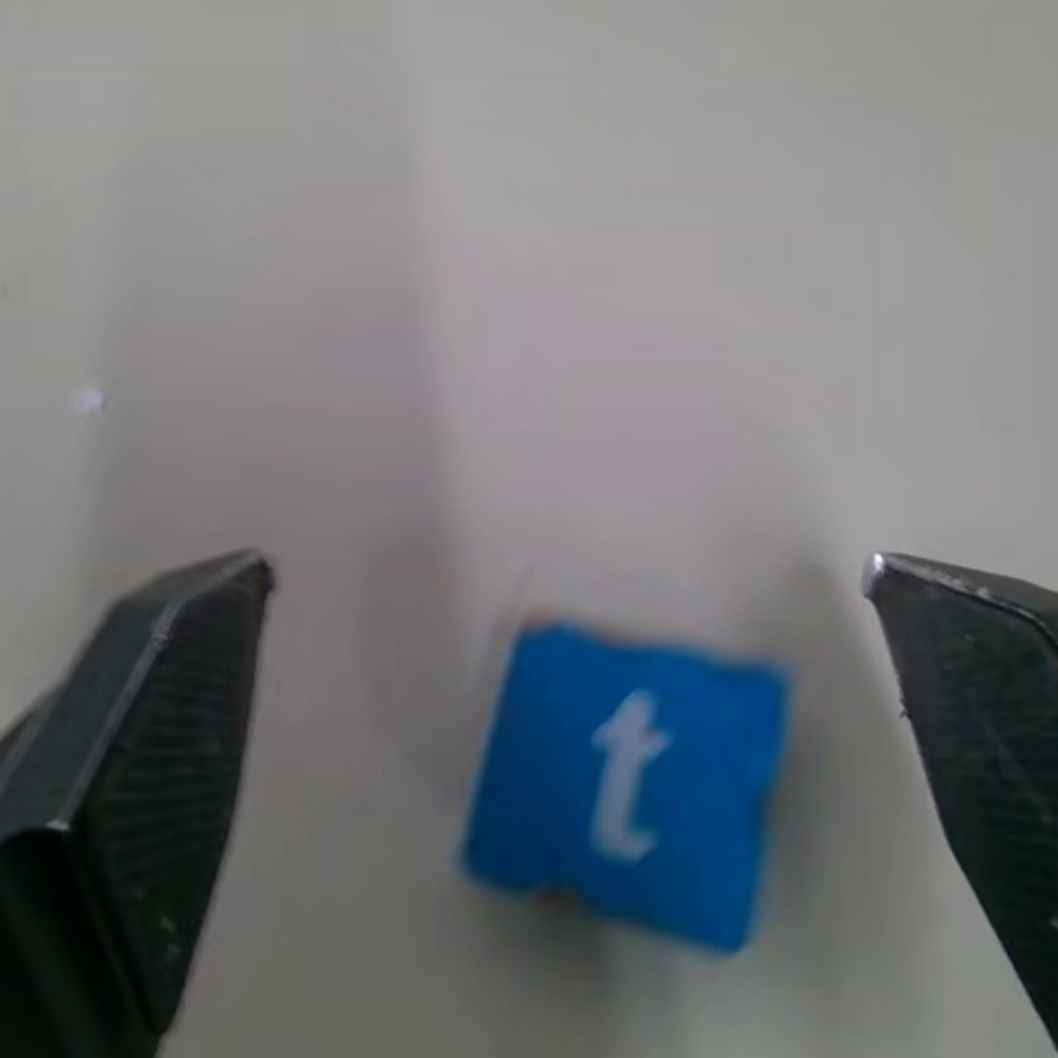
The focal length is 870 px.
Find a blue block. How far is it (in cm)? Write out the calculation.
Location: (631, 765)
Edge pixels: (487, 752), (765, 813)
Size in the image = √((765 - 487)² + (813 - 752)²) = 285 px
True size ≈ 3.0 cm
Depth = focal length × true size / size in the image = 870 × 3.0 / 285 = 9.2 cm
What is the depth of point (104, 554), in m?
0.12
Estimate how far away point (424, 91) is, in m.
0.15
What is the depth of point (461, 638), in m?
0.11
